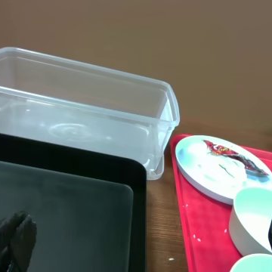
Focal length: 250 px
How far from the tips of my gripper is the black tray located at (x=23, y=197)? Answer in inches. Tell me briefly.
roughly 10.0in

